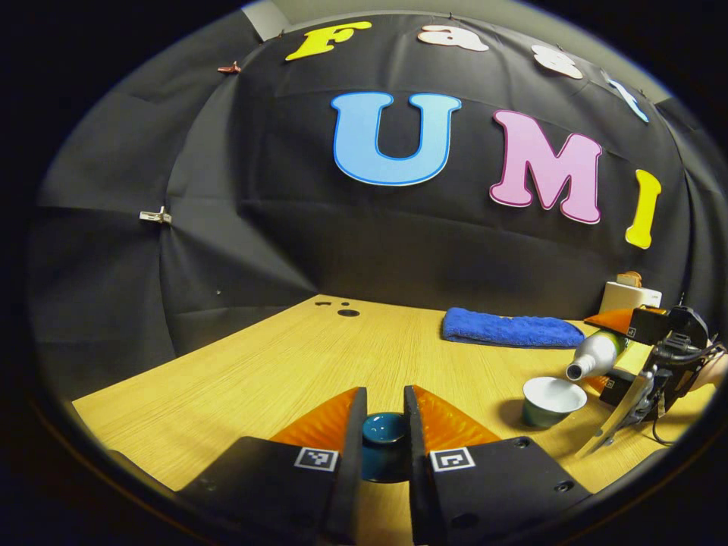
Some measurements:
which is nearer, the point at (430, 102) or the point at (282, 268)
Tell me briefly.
Going with the point at (430, 102).

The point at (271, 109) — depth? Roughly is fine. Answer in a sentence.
Its depth is about 545 millimetres.

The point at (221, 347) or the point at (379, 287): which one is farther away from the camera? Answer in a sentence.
The point at (379, 287) is deeper.

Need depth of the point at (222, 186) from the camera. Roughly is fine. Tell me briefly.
Around 576 millimetres.

